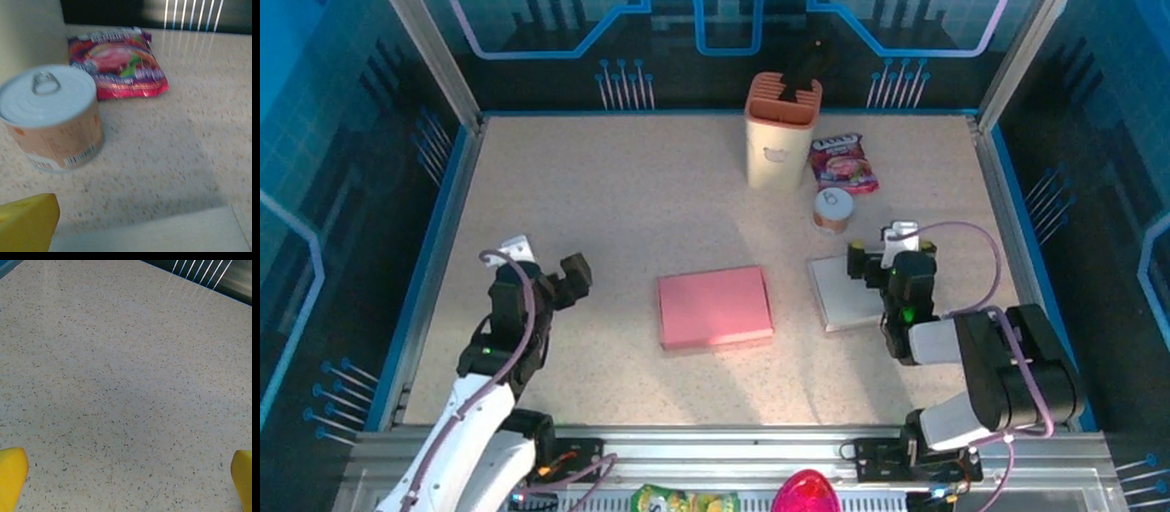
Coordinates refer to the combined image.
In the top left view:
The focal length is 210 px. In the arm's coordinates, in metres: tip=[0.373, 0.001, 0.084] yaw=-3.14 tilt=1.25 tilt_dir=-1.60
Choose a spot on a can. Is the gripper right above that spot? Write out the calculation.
Can: pixel (48, 118)
Where the gripper would land: (153, 235)
Offset right in the picture ≈ -0.077 m
Offset up in the picture ≈ 0.064 m
Picture right, in the arm's axes = (cos(yaw), sin(yaw)) = (cos(-3.14), sin(-3.14)) = (-1.000, -0.002)
Picture up, in the arm's axes = (-sin(yaw), cos(yaw)) = (0.002, -1.000)
Move = offset right × picture right + offset up × picture up = -0.077 × (-1.000, -0.002) + 0.064 × (0.002, -1.000) = (0.077, -0.064) m
Target = tip + move = (0.373, 0.001) + (0.077, -0.064) = (0.450, -0.063) m
Distance to move = √(0.077² + (-0.064)²) = 0.100 m
Lined up (within 0.02 m)? 0.100 ≥ 0.02, so no
